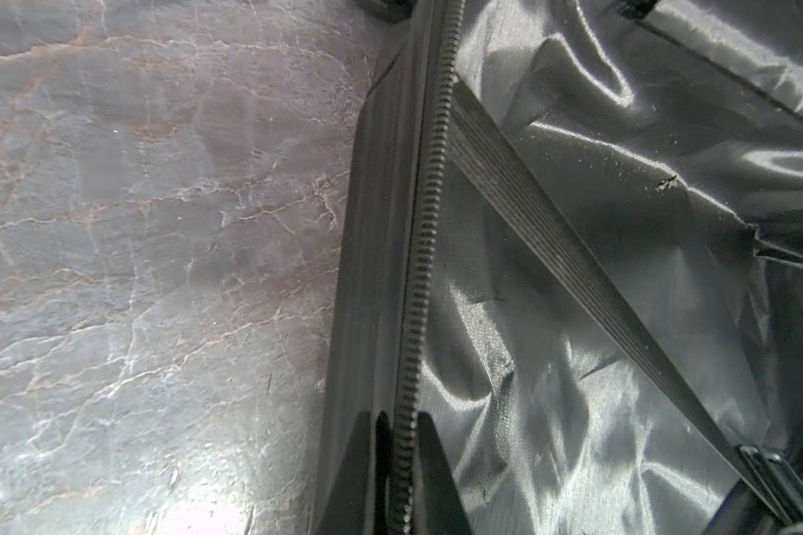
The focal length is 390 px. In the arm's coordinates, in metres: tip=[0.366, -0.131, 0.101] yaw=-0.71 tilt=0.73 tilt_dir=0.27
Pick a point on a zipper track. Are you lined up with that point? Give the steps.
Zipper track: pixel (404, 464)
Going straight down, the gripper lands at: (299, 362)
Error right in the picture: about -0.008 m (measured in the arm's xy plane; from this camera angle, the point appears right of the landing spot)
Error up in the picture: about 0.005 m (measured in the arm's xy plane; from this camera angle, the point appears below the landing spot)
Picture right, in the arm's axes = (cos(yaw), sin(yaw)) = (cos(-0.71), sin(-0.71)) = (0.758, -0.652)
Picture up, in the arm's axes = (-sin(yaw), cos(yaw)) = (0.652, 0.758)
Move = error right * picture right + error up * picture up = -0.008 * (0.758, -0.652) + 0.005 * (0.652, 0.758) = (-0.003, 0.009) m
Target = tip + move = (0.366, -0.131) + (-0.003, 0.009) = (0.363, -0.122) m
Distance to move = sqrt((-0.003)^2 + 0.009^2) = 0.009 m
Lined up (within 0.02 m)? 0.009 < 0.02, so yes
